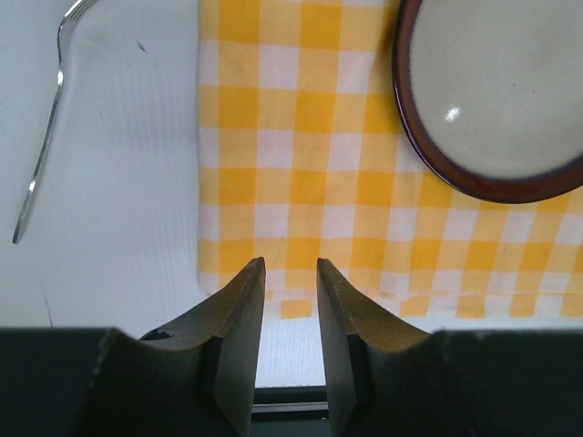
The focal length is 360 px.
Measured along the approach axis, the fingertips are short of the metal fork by 0.140 m.
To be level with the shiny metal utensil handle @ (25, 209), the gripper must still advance 0.076 m.
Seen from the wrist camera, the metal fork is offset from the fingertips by 0.131 m to the left.
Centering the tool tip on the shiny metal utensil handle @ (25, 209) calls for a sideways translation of 0.179 m to the left.
